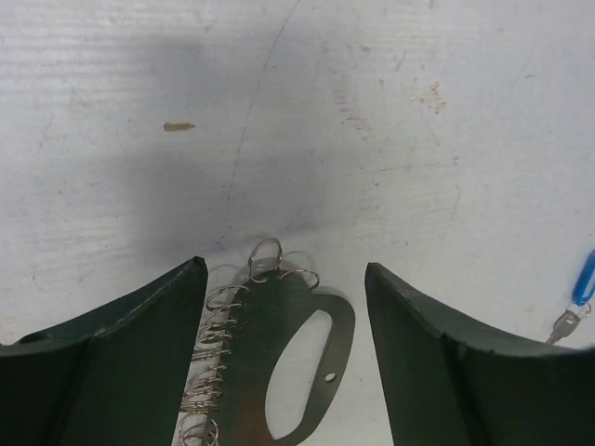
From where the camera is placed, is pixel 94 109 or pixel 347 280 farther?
pixel 347 280

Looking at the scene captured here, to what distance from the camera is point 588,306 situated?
0.952ft

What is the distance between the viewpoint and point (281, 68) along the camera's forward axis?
159 millimetres

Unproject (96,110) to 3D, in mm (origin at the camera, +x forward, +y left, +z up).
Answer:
(145, 80, 47)

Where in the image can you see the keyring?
(585,282)

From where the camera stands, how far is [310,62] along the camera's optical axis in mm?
162

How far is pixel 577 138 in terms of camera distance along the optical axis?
0.733ft

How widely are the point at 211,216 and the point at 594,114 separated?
235 mm

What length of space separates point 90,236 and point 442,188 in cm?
18.2

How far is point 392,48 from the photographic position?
170 millimetres

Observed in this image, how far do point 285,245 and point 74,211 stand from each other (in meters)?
0.10

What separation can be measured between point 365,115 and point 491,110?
7.6 cm

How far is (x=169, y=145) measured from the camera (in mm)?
158

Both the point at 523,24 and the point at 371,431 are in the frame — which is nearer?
the point at 523,24

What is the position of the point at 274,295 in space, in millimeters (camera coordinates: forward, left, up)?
(200, 11, -37)

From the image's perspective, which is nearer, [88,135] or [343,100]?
[88,135]

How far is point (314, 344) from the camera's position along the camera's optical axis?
0.22 meters

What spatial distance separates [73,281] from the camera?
167 millimetres
